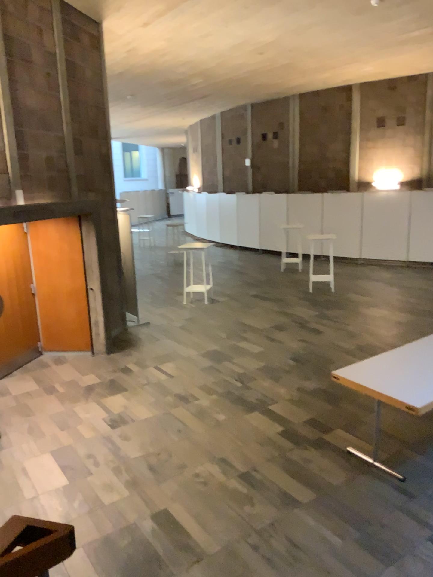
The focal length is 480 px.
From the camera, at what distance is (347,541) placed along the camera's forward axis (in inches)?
128

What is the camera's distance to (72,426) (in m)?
4.88

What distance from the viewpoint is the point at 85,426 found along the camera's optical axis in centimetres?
486

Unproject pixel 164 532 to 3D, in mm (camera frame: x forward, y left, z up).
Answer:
(3393, 362, -1778)

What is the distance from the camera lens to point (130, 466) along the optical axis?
4.18 meters

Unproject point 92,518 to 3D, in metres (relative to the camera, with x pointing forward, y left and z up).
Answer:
(3.56, 0.92, -1.77)

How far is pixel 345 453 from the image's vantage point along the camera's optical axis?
13.9 feet

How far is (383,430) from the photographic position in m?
4.58

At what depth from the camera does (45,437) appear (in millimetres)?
4695

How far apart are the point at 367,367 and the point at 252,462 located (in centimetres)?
133

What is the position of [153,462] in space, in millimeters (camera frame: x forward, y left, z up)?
(4238, 553, -1599)

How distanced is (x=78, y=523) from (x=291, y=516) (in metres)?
1.56

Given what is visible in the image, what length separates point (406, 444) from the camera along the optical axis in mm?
4348

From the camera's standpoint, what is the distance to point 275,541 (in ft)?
10.7
